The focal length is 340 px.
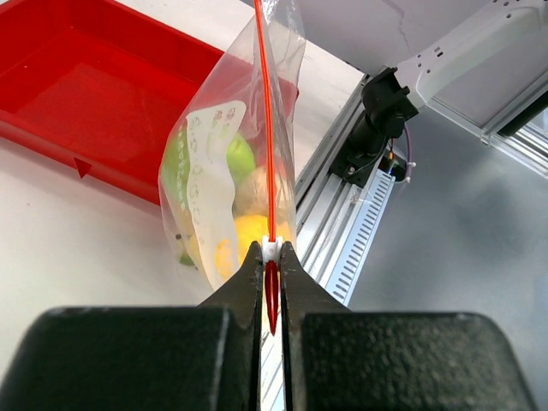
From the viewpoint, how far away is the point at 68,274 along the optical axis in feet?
1.29

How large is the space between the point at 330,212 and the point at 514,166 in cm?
52.4

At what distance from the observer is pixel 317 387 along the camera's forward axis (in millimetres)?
32

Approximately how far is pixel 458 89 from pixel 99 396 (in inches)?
36.31

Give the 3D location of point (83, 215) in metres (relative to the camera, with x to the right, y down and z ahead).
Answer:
(-0.252, 0.009, 0.432)

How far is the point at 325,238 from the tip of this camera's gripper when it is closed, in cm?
38.3

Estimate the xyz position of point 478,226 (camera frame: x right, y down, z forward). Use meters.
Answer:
(0.385, 0.035, 0.634)

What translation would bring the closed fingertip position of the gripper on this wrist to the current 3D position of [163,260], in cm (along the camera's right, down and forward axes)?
(-14.6, 5.1, 28.5)

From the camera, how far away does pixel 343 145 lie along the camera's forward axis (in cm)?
62.9

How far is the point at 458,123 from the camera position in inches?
31.18

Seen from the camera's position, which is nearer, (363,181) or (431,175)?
(363,181)

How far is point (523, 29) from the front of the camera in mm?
430

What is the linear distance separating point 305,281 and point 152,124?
50.6 centimetres

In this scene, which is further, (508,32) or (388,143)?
(388,143)

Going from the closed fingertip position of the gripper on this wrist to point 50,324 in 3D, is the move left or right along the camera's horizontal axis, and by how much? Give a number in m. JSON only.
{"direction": "left", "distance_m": 0.021}

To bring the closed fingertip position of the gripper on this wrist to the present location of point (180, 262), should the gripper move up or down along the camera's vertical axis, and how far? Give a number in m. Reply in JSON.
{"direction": "down", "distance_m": 0.054}

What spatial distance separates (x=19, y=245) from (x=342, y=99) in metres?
0.62

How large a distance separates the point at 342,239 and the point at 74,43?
56.0 centimetres

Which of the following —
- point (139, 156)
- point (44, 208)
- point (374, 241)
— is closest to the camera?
point (44, 208)

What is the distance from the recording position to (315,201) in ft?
1.83

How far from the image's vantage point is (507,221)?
666 millimetres

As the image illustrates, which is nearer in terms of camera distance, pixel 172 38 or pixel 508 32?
pixel 508 32

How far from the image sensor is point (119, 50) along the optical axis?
58.9 centimetres

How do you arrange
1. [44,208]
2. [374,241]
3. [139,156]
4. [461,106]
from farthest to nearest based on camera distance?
[461,106] → [374,241] → [139,156] → [44,208]

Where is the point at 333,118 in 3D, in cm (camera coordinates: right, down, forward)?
(11.5, -18.1, 67.7)

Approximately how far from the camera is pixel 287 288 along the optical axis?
93 mm

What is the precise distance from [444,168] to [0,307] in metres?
0.76
